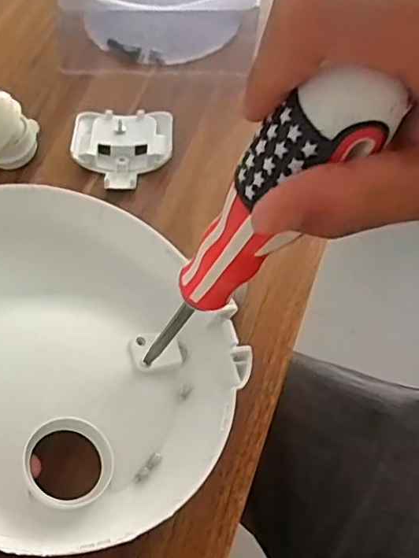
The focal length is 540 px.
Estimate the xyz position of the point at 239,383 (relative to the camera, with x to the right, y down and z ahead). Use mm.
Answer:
(16, 61, 308)

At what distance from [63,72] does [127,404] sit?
13.42 inches

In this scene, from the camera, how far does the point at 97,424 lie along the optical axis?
0.28m

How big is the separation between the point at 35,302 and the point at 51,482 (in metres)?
0.11

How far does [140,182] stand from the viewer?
0.44 metres

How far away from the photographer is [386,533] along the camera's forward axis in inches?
17.56

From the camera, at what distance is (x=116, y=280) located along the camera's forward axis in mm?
340

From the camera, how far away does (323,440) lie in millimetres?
495

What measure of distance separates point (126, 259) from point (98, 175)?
0.12 m

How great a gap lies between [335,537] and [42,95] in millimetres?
455

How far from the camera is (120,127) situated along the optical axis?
45.6 centimetres

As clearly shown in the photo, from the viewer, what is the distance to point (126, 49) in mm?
525

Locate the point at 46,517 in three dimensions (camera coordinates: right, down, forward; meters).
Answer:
(-0.082, 0.121, 0.247)

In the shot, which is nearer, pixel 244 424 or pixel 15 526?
pixel 15 526

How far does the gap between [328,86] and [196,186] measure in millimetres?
275

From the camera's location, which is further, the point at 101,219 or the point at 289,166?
the point at 101,219

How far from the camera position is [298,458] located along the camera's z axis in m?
0.48

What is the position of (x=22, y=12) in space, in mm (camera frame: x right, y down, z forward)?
(-181, -240, 557)

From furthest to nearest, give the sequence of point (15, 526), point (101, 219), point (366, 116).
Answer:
point (101, 219), point (15, 526), point (366, 116)

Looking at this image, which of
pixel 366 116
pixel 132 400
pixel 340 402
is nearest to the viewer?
pixel 366 116

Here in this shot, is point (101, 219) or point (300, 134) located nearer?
point (300, 134)

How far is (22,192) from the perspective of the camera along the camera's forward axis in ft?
1.04
